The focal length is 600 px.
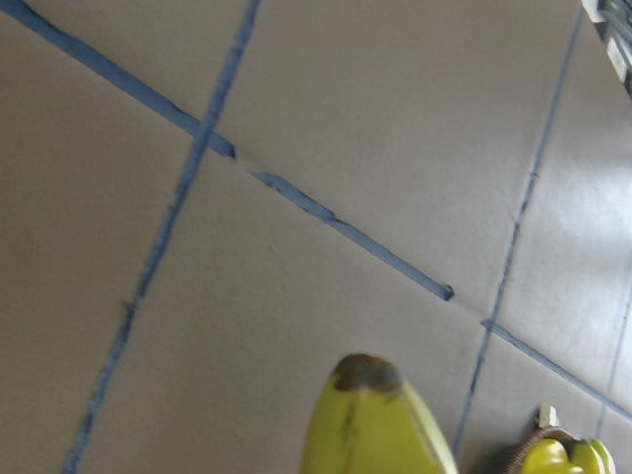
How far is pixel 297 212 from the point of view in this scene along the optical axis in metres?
0.421

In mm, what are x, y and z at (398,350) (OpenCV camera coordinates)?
(72, 99, 520)

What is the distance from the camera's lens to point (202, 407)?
38.0 centimetres

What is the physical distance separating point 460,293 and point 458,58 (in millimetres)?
220

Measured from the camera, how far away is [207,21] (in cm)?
35.5

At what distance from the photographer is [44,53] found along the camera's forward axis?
11.56 inches

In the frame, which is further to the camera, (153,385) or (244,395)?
(244,395)

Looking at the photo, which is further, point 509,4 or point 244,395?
point 509,4

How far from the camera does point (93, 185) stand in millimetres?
317

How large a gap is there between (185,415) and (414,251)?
0.801ft

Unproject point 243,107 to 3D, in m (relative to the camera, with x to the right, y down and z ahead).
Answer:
(-0.045, -0.081, 0.379)

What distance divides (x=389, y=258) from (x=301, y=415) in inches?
5.73

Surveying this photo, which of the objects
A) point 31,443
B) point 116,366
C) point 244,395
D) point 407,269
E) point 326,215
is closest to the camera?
point 31,443

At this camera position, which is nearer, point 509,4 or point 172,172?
point 172,172

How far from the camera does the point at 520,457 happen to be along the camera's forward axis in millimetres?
616

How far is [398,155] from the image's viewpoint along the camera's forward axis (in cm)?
49.4

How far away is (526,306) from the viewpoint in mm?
684

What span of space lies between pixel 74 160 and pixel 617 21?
1.009 m

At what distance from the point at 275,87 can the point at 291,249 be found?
0.111 m

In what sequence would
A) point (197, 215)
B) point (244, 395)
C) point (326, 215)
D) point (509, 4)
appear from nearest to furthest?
point (197, 215), point (244, 395), point (326, 215), point (509, 4)

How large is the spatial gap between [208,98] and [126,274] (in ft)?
0.376

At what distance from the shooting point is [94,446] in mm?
332

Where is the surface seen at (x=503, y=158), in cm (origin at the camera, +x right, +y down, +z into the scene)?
(19.1, -8.0, 61.2)
